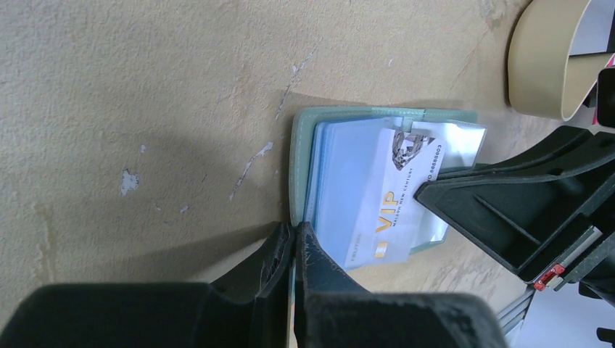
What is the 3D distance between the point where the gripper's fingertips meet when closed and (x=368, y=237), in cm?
5.1

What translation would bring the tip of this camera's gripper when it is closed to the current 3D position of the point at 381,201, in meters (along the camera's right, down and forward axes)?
(0.047, -0.011, 0.029)

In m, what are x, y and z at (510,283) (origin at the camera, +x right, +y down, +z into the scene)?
(0.326, 0.176, 0.507)

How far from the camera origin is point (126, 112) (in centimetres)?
9.9

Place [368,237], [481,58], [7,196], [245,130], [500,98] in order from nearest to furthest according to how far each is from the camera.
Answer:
[7,196], [245,130], [368,237], [481,58], [500,98]

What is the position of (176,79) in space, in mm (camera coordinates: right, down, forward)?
(-46, -33, 105)

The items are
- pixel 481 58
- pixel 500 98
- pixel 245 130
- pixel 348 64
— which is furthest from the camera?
pixel 500 98

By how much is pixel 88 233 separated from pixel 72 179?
0.063 feet

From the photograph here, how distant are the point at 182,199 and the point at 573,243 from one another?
0.210m

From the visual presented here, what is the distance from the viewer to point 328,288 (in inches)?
3.00

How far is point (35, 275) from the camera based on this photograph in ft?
0.316

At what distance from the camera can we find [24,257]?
0.093 metres

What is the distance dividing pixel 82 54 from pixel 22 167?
0.118 feet

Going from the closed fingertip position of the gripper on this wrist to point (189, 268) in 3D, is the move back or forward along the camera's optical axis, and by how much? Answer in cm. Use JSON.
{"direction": "back", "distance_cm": 1.8}

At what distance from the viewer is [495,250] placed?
199mm

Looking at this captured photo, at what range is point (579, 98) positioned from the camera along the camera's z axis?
0.910ft

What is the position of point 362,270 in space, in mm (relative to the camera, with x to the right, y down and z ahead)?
(35, 64, 214)

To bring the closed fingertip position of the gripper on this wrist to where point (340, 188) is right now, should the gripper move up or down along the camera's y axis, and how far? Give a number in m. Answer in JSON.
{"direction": "up", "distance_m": 0.020}

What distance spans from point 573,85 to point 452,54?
0.560ft

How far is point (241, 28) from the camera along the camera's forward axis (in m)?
0.114

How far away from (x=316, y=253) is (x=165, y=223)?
0.060 metres

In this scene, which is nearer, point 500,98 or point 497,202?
point 497,202

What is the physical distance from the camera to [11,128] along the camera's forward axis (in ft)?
0.274

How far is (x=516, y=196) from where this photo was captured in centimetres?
19.2

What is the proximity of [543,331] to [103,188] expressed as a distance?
31.41 inches

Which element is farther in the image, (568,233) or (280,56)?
(568,233)

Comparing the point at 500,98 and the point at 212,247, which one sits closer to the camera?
the point at 212,247
